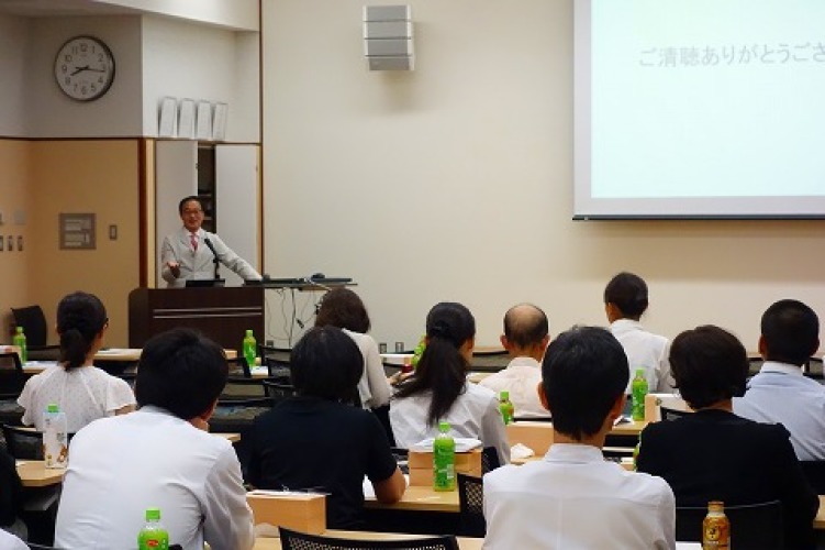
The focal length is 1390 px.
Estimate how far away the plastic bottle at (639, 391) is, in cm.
631.6
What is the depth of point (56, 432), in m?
5.36
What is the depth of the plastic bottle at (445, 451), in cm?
465.2
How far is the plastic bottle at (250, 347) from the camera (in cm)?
895.3
